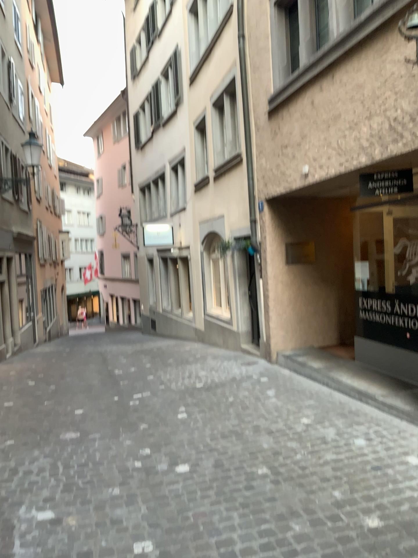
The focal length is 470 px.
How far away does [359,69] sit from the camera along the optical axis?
14.8ft

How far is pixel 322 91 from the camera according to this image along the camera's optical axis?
4996 mm

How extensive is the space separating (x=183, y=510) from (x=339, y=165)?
3600 millimetres

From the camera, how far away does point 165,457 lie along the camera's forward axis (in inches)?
152

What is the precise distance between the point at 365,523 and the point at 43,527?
1.92 metres

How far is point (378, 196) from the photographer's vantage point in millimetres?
4879

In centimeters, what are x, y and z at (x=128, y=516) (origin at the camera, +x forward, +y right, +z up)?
(296, -51, -151)

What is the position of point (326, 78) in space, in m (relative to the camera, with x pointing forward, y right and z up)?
(4.93, 1.23, 2.09)

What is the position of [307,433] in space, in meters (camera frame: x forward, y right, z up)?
(4.11, 0.85, -1.37)

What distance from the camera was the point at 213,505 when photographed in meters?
3.04

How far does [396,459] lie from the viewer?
11.4 ft

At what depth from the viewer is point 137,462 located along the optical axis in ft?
12.5

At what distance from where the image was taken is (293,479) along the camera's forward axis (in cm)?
330

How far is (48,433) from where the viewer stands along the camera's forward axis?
4.54 meters

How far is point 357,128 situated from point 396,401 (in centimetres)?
274
